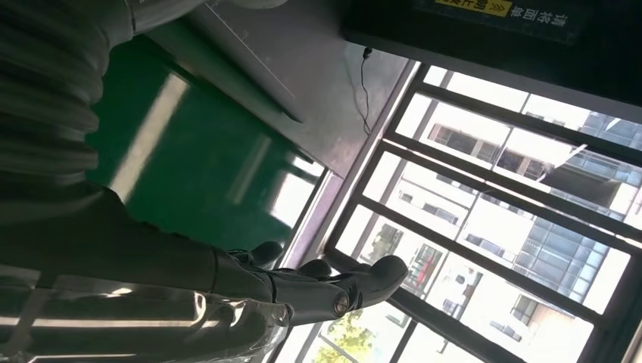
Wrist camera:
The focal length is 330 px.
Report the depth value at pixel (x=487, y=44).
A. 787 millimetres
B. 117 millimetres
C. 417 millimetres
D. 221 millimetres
C. 417 millimetres
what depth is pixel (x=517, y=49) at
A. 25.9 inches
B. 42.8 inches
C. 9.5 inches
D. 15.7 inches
D. 15.7 inches
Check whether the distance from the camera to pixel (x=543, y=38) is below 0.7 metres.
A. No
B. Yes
B. Yes
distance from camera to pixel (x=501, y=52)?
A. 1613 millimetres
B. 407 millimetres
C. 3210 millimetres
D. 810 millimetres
B. 407 millimetres
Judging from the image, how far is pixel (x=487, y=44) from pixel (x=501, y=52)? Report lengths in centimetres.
2.2 centimetres
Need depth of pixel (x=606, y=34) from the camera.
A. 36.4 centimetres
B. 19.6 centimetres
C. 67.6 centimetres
A. 36.4 centimetres
